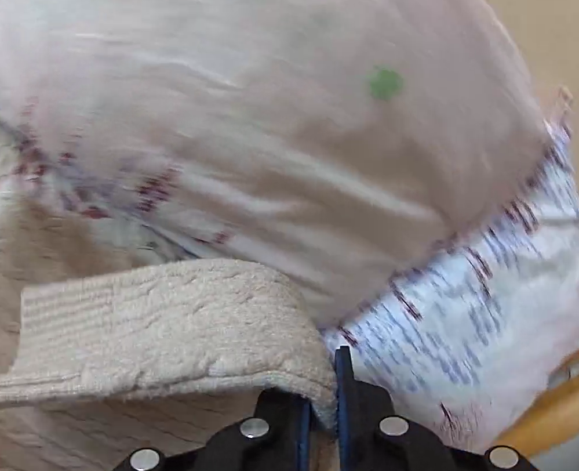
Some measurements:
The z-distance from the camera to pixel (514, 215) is 33.1 centimeters.
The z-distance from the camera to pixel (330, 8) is 16.0 centimeters.
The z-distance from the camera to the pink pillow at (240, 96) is 17.5 centimeters.
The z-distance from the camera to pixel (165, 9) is 14.5 centimeters.
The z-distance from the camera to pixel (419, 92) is 19.9 centimeters.
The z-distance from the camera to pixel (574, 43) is 26.9 centimeters.
